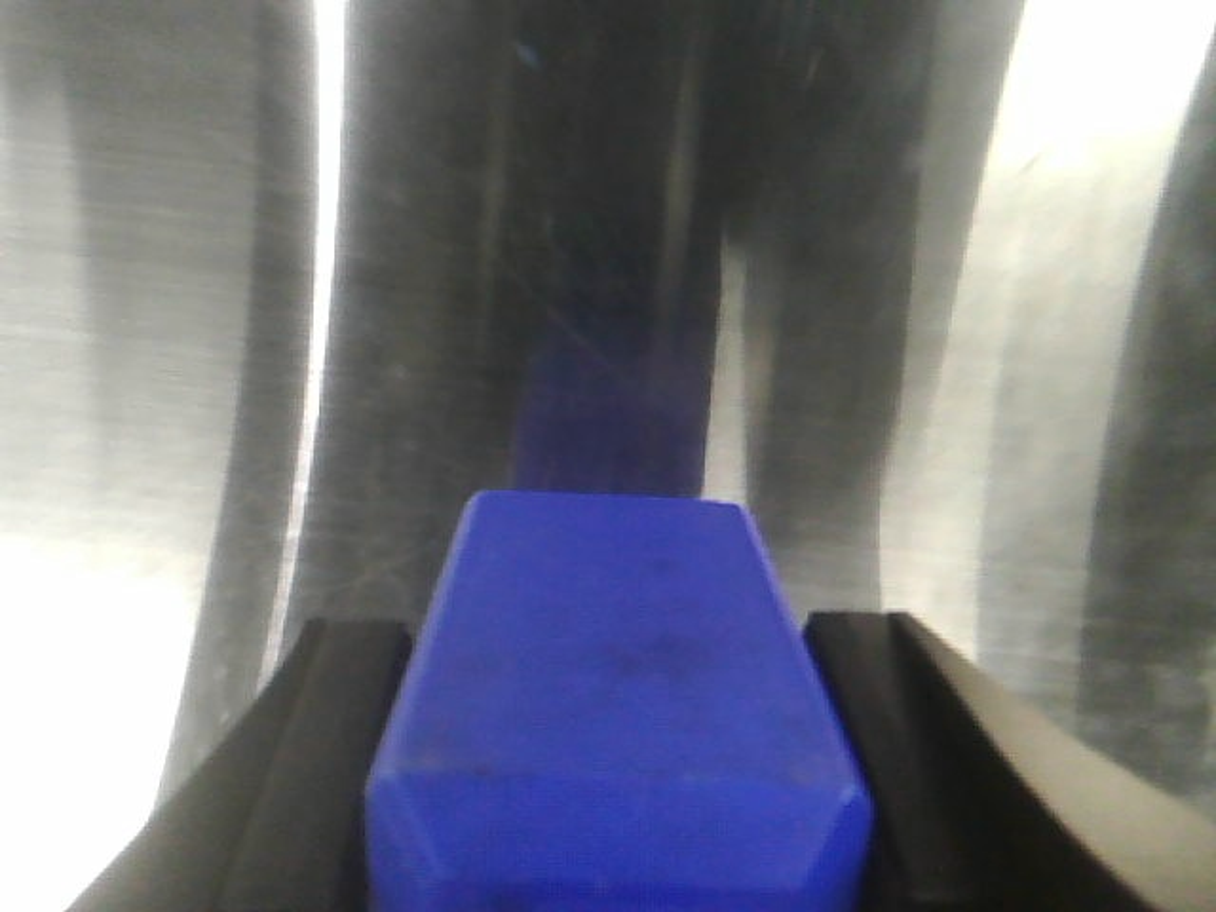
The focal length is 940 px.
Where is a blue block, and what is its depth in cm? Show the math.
Pixel: (614, 736)
Edges: (398, 702), (827, 702)
Span in the image = 827 − 398 = 429 px
Physical span ≈ 3.7 cm
Distance from the camera = focal length × physical span / span in the image = 940 × 3.7 / 429 = 8.1 cm
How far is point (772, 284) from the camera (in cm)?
17.0
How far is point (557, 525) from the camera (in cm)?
11.0
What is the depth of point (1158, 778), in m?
0.192
